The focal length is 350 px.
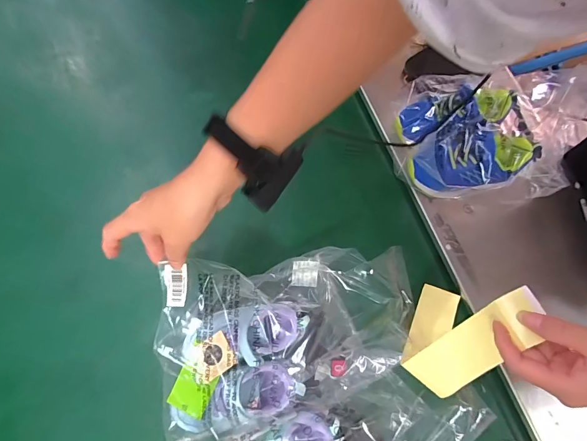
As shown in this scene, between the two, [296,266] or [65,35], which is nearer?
[296,266]

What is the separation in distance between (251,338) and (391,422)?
0.692ft

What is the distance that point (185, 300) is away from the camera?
414 mm

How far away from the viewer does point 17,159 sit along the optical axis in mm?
537

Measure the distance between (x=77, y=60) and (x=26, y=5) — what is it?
0.494ft

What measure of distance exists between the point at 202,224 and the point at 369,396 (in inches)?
12.24

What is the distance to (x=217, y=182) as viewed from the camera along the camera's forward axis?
315 millimetres

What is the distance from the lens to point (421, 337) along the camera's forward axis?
1.493ft

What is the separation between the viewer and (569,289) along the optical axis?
477 millimetres

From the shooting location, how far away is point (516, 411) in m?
0.436

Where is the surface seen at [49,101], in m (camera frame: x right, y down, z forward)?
(-0.376, -0.183, 0.571)

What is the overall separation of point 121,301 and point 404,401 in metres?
0.416

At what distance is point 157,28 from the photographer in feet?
2.094

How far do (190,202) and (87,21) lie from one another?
0.500 m

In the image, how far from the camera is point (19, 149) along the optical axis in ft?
1.778

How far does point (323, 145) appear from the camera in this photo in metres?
0.512

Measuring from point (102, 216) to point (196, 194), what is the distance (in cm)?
28.8

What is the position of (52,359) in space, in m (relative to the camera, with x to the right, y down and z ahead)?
(-0.321, 0.187, 0.475)

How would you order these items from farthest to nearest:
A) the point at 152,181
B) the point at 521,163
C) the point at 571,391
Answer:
the point at 152,181 > the point at 521,163 > the point at 571,391

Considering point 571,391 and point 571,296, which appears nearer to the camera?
point 571,391

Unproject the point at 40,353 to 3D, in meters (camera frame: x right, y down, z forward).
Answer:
(-0.335, 0.178, 0.474)

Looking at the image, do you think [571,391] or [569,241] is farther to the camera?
[569,241]

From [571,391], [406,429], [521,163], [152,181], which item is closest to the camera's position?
[571,391]
